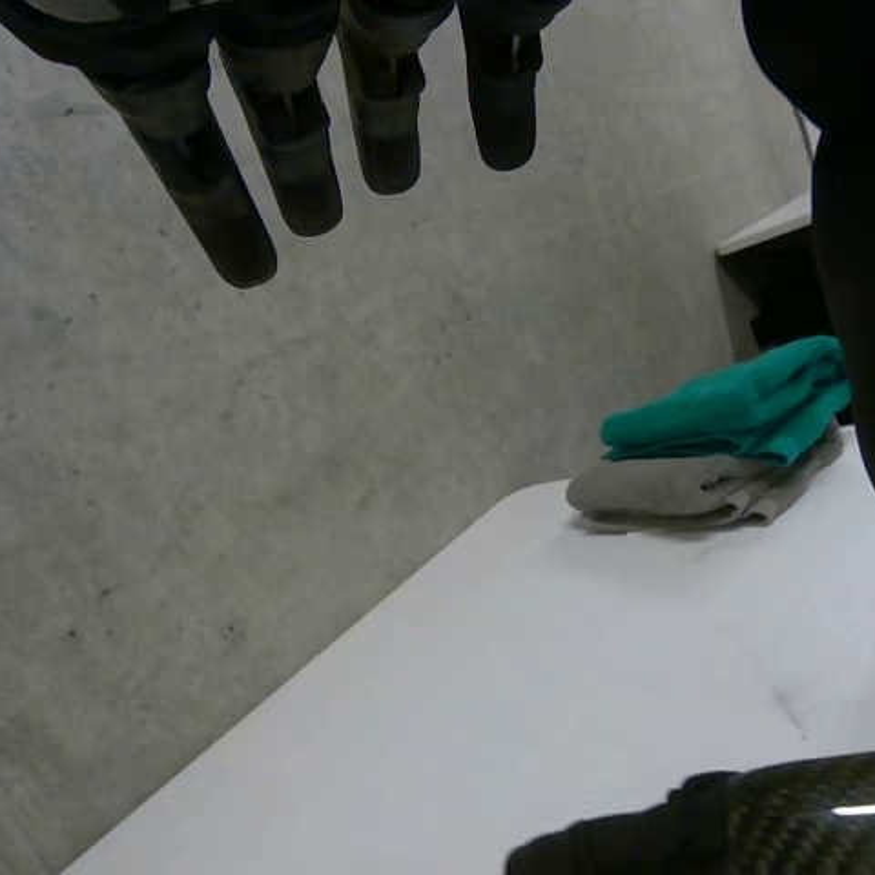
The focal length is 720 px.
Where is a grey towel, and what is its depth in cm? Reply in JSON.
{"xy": [710, 491], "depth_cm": 59.3}
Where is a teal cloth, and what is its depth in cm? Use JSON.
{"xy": [762, 409], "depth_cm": 58.4}
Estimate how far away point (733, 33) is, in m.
2.106
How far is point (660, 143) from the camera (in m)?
1.582
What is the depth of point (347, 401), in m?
0.826
